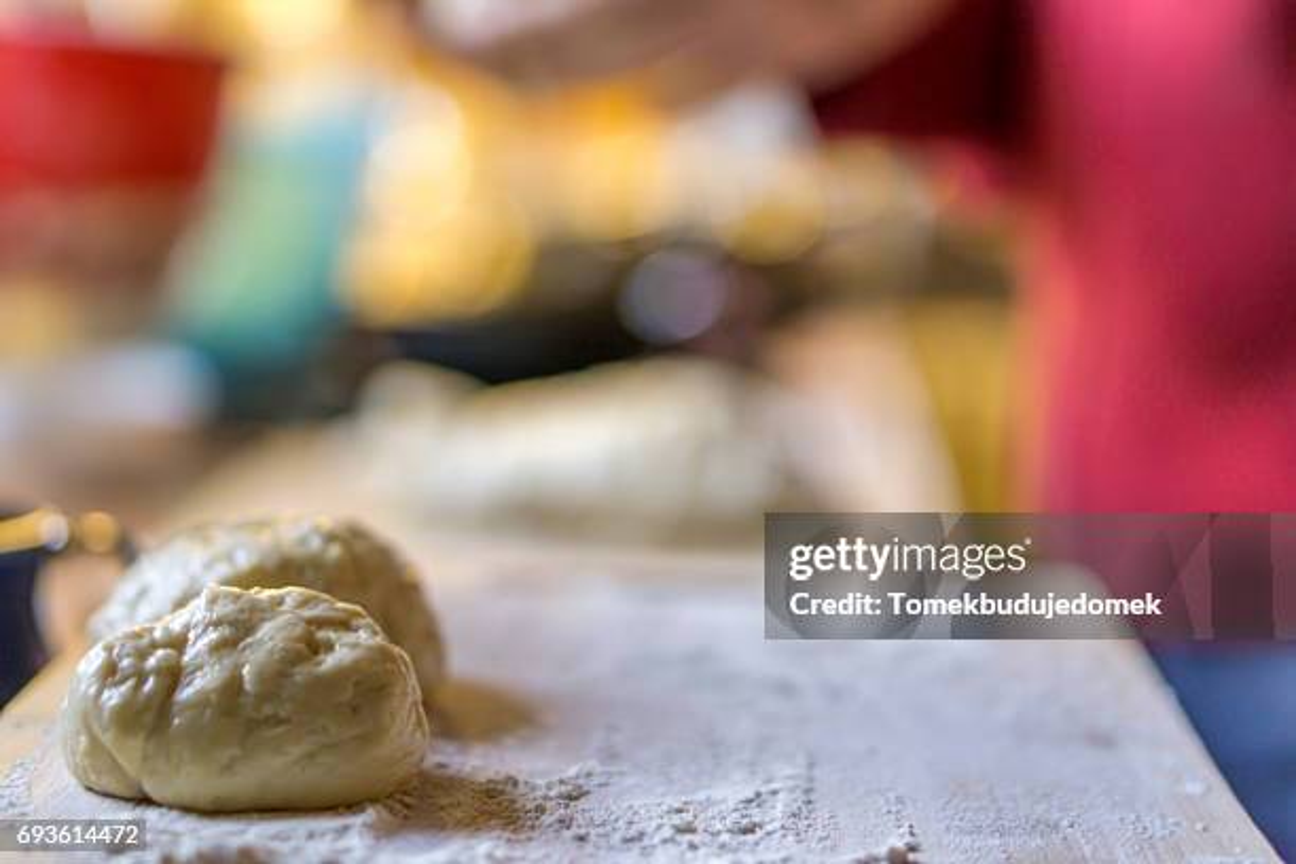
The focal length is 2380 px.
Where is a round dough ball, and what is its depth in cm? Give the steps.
Location: (248, 706)
Edge pixels: (62, 718), (418, 702)
Size in pixels = sqrt((418 - 62)^2 + (718 - 702)^2) = 356 px
Actual size ≈ 10.5 cm
Distance = focal length * actual size / size in pixels = 2380 * 10.5 / 356 = 70.2 cm
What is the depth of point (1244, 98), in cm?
90.3
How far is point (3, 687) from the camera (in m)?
0.81
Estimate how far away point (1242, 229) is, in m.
0.90
